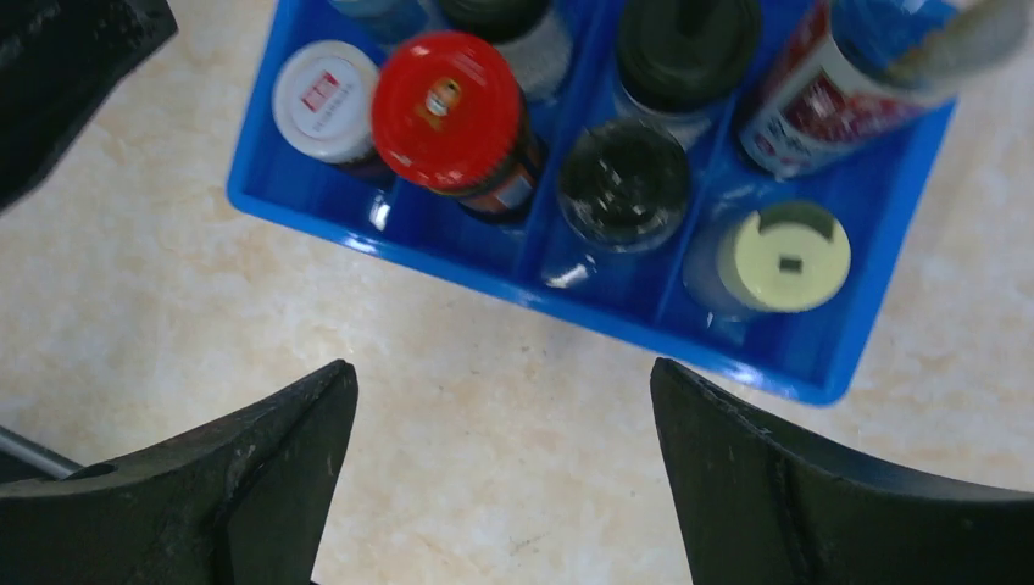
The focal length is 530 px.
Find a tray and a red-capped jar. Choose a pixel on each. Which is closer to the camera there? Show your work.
Tray: at (791, 354), depth ≈ 28.5 cm
Red-capped jar: at (454, 137), depth ≈ 21.8 cm
Comparison: 21.8 < 28.5
Closer: red-capped jar
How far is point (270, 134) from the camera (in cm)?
30.8
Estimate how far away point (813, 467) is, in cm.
7.5
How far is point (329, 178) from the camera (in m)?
0.375
